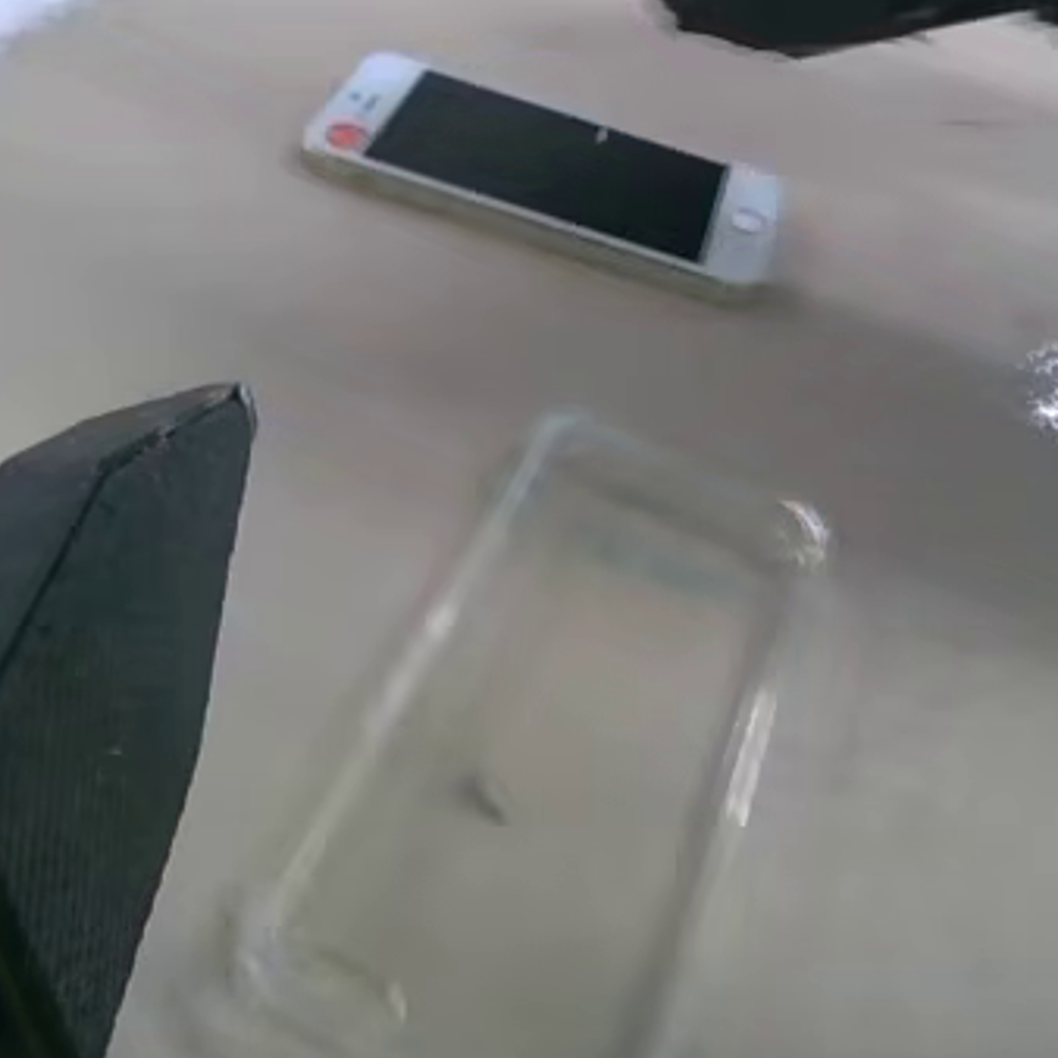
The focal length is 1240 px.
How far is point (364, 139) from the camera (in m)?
0.312
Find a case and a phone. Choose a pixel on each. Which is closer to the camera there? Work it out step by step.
Case: at (530, 784), depth ≈ 19.7 cm
Phone: at (543, 170), depth ≈ 32.0 cm
Comparison: 19.7 < 32.0
Closer to the camera: case
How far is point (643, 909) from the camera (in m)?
0.185
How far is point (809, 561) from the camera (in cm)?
24.0
